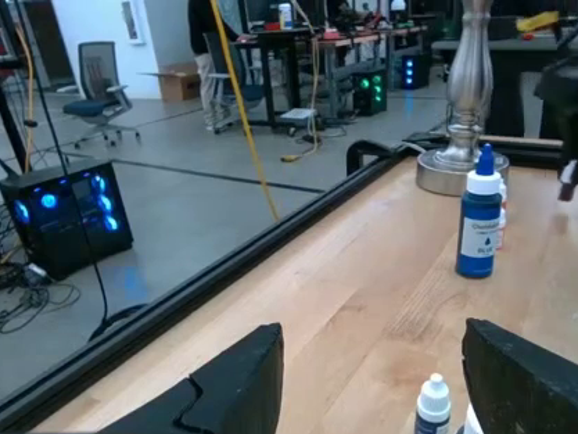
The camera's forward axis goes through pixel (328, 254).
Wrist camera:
Query: Assuming the axes x right, y down, z forward, what is the location of the blue-labelled bottle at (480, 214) in cm relative to the camera?
Result: (13.1, -3.4, 38.6)
